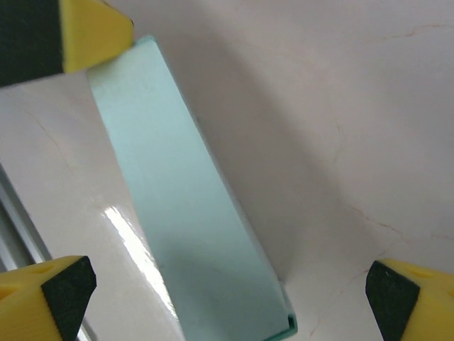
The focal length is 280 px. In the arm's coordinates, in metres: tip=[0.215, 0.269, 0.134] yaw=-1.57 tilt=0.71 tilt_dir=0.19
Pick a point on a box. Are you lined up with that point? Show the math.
Box: pixel (181, 219)
Where the gripper would land if lowered vertically: (236, 265)
Offset right in the picture ≈ -0.023 m
Offset up in the picture ≈ 0.018 m
Picture right, in the arm's axes = (cos(yaw), sin(yaw)) = (cos(-1.57), sin(-1.57)) = (0.001, -1.000)
Picture up, in the arm's axes = (-sin(yaw), cos(yaw)) = (1.000, 0.001)
Move = offset right × picture right + offset up × picture up = -0.023 × (0.001, -1.000) + 0.018 × (1.000, 0.001) = (0.018, 0.023) m
New position = tip + move = (0.215, 0.269) + (0.018, 0.023) = (0.233, 0.292) m
Distance to move = √(0.018² + 0.023²) = 0.029 m
Lined up (within 0.02 m)? 0.029 ≥ 0.02, so no
